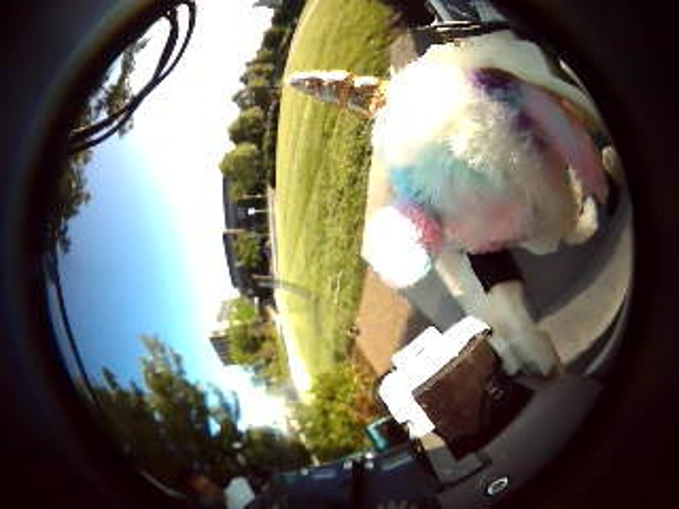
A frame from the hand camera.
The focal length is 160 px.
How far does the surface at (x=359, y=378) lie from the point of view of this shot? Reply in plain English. The surface at (x=359, y=378) sits about 1.65 m away.
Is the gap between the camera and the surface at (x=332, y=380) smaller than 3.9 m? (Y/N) Y
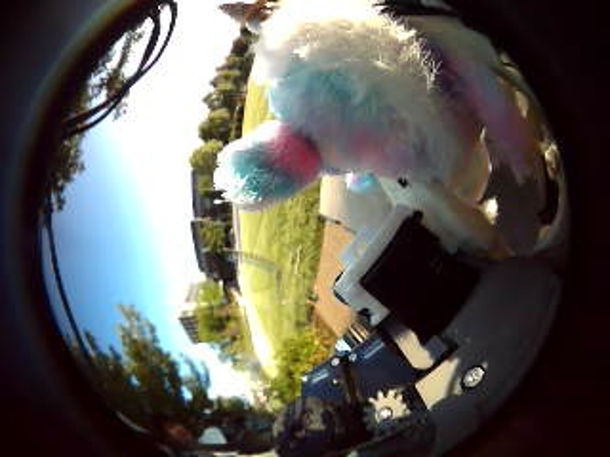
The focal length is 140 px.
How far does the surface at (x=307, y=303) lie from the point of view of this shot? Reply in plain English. The surface at (x=307, y=303) sits about 2.08 m away.
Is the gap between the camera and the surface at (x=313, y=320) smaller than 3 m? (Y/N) Y
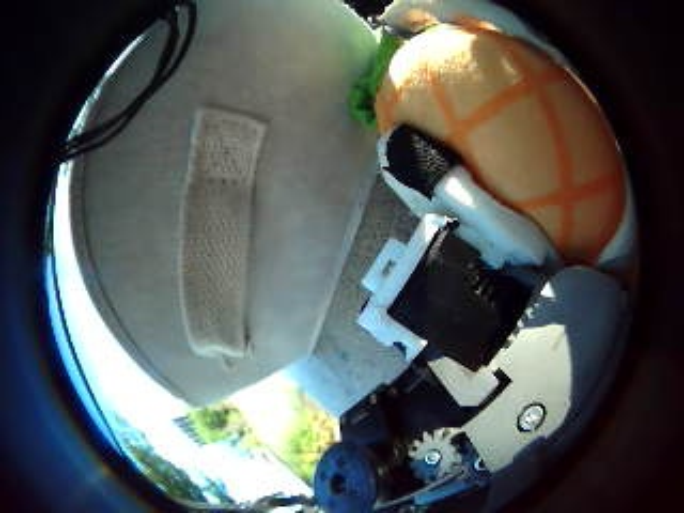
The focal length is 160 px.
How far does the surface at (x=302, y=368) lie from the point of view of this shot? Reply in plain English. The surface at (x=302, y=368) sits about 0.25 m away.
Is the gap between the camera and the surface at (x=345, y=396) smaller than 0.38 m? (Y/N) Y
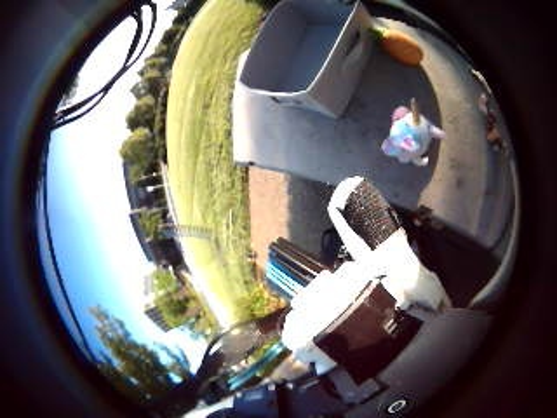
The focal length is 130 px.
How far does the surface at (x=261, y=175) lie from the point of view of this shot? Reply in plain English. The surface at (x=261, y=175) sits about 1.32 m away.
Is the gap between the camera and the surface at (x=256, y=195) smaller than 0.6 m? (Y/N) N
